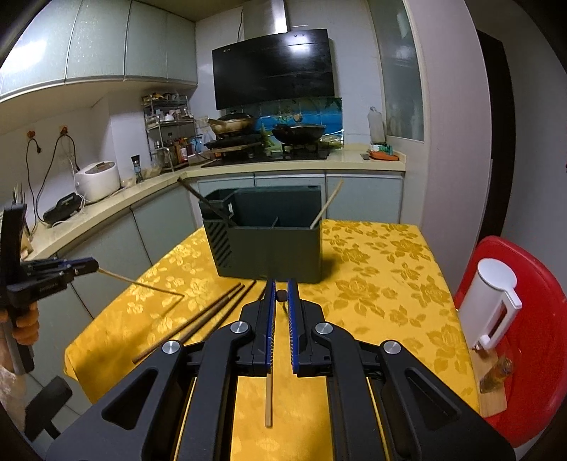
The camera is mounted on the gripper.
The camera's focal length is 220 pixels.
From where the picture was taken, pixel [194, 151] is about 148.5 cm away.
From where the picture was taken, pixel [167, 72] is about 105.7 cm away.
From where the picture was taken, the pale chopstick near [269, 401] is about 19.6 cm away.
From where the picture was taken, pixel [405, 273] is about 37.4 cm away.
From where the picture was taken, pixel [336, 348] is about 6.5 cm away.
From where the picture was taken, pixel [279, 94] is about 123.0 cm away.
